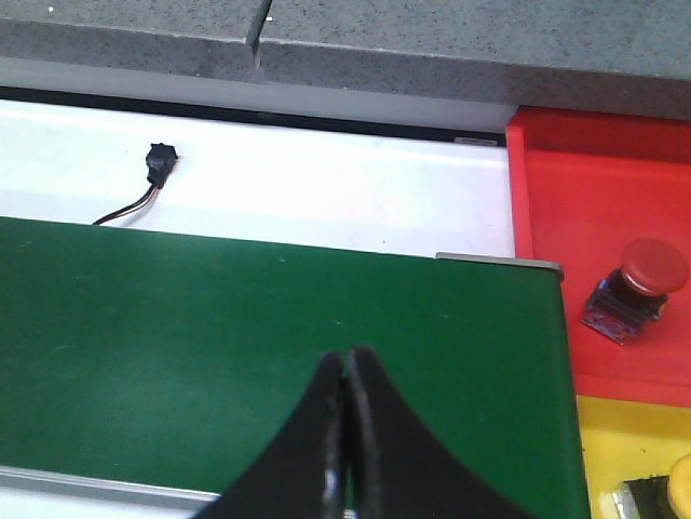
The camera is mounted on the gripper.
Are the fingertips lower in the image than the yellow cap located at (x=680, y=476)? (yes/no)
no
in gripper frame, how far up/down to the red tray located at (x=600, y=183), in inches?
down 1.6 inches
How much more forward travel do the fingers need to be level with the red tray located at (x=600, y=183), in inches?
approx. 14.0 inches
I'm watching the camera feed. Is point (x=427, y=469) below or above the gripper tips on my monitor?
below
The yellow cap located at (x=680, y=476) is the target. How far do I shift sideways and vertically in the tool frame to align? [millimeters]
right 160 millimeters and down 124 millimeters
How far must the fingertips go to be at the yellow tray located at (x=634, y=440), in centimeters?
approx. 30.3 centimeters
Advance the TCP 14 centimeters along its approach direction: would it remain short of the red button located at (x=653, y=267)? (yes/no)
yes
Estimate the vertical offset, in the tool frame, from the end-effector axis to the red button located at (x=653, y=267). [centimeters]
down 5.4 centimeters
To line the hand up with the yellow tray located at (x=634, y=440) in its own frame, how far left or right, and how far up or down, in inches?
right 7.1 inches and down 6.4 inches
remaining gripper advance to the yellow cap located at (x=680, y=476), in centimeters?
approx. 10.7 centimeters
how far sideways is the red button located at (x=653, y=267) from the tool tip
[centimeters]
right 18.3 centimeters
